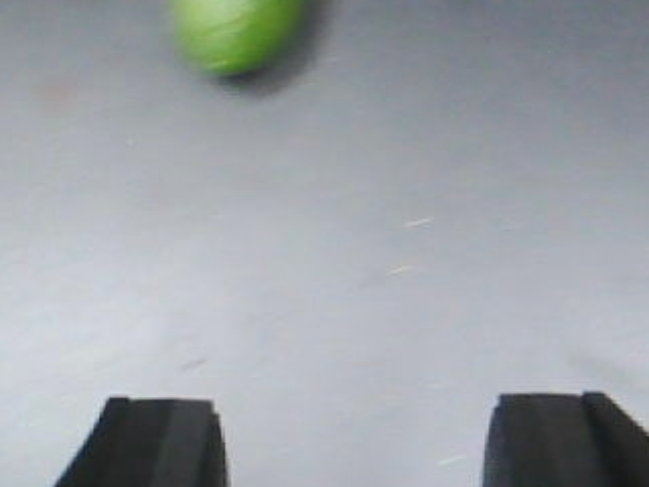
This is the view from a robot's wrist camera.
camera depth of point x=270, y=272: 39.0 cm
depth reading for point x=116, y=435: 10.4 cm
point x=252, y=11 distance from viewpoint: 37.3 cm
point x=161, y=39 depth from viewpoint: 41.3 cm
point x=335, y=354 ↔ point x=161, y=39 distance: 14.9 cm
estimated depth of point x=37, y=240: 40.2 cm
depth to point x=335, y=354: 38.2 cm
